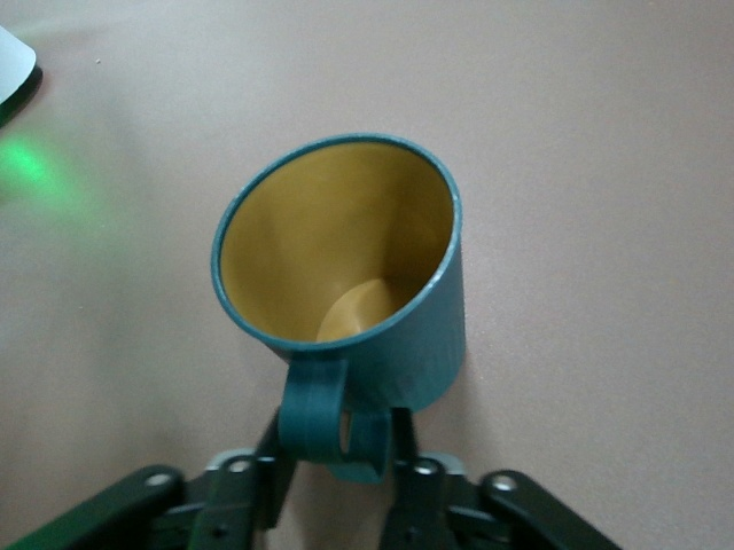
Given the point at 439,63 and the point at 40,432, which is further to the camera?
the point at 439,63

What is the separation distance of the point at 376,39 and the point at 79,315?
0.996 ft

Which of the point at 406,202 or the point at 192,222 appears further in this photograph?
the point at 192,222

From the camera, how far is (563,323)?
0.21 m

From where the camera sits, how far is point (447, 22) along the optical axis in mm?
356

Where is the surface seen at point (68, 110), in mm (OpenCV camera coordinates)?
(-284, -159, 414)

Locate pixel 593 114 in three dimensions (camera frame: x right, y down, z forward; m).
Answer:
(0.137, -0.102, 0.271)

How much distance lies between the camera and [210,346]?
0.802ft

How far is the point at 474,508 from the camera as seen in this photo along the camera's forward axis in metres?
0.11

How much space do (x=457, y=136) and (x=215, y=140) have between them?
18.4 cm

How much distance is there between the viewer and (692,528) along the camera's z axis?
0.16m

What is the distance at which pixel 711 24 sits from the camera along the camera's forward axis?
0.29 meters

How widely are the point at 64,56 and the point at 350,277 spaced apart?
469 mm

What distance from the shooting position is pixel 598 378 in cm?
19.3

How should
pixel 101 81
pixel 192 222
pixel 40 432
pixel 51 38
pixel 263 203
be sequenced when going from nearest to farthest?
pixel 263 203
pixel 40 432
pixel 192 222
pixel 101 81
pixel 51 38

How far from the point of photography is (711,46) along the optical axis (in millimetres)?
279

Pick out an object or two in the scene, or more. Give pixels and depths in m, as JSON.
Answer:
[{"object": "cup", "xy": [428, 334], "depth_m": 0.138}, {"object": "handle", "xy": [312, 411], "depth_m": 0.120}]

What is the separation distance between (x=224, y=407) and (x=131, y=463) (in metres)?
0.05
